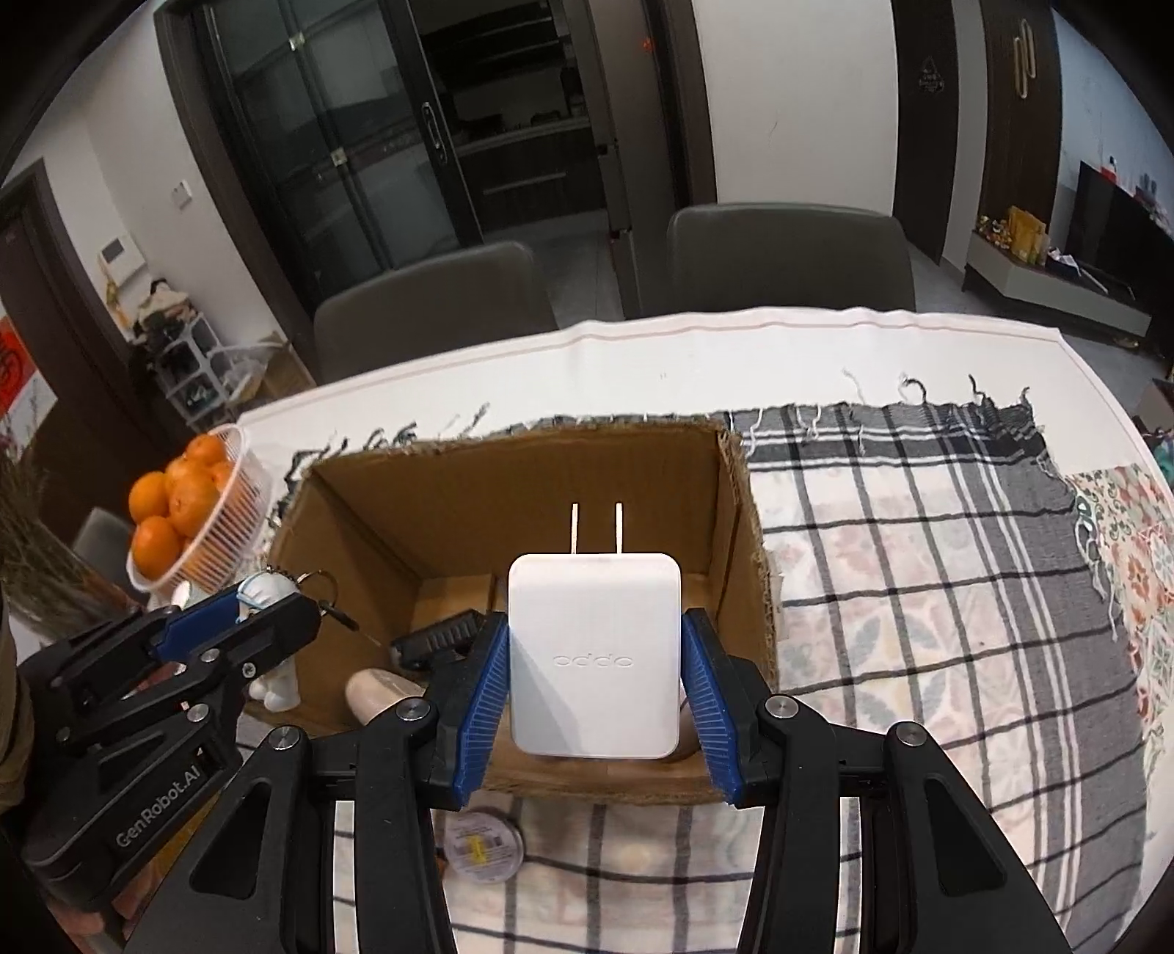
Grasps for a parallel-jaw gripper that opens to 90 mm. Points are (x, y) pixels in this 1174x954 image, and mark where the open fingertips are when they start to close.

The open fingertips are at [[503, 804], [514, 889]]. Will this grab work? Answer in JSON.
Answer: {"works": true}

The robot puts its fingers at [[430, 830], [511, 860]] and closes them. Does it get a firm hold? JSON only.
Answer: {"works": false, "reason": "finger_hits_object"}

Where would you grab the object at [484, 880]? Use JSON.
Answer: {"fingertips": [[439, 837], [544, 850]]}

